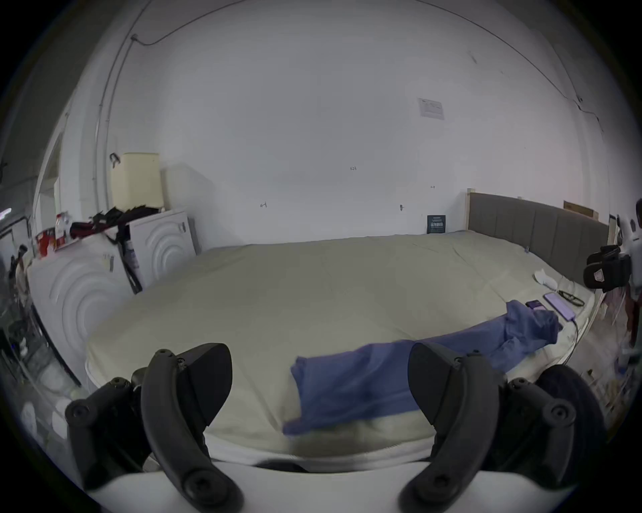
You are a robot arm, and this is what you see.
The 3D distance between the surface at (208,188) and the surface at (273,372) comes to 55.6 in.
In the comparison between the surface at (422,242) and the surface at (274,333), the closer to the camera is the surface at (274,333).
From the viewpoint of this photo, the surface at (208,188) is 48.4 in away.
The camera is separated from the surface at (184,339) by 15.1 in.
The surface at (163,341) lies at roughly 14.2 in from the camera.
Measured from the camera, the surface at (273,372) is 12.3 in away.
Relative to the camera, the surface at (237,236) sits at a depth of 53.2 in.
